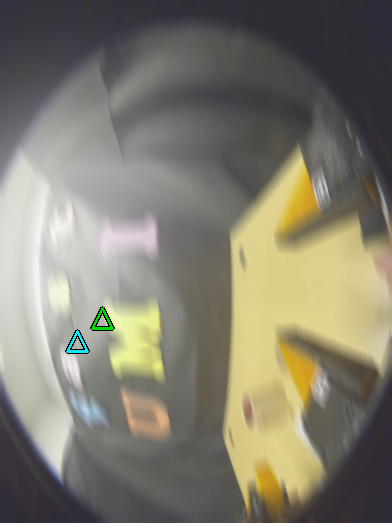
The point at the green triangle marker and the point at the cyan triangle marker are 313 millimetres apart.
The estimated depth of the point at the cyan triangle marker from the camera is 709 millimetres.
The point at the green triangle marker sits 728 millimetres from the camera.
